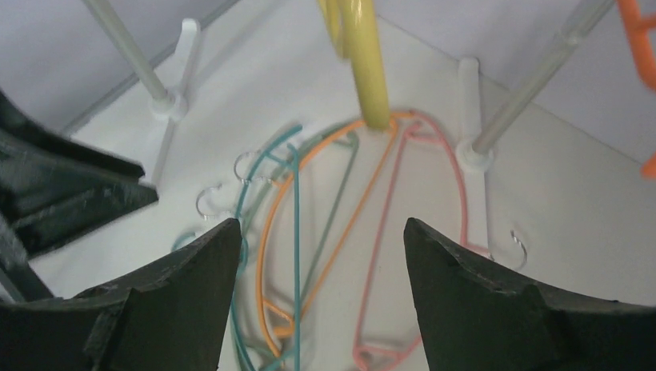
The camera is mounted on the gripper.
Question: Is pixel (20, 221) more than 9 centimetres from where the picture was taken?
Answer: Yes.

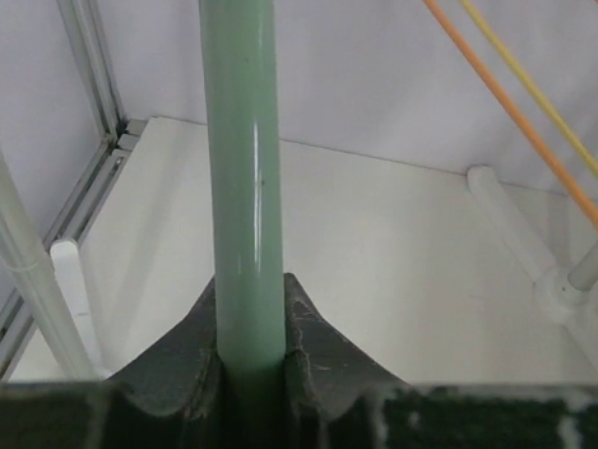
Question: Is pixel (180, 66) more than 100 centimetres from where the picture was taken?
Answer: No.

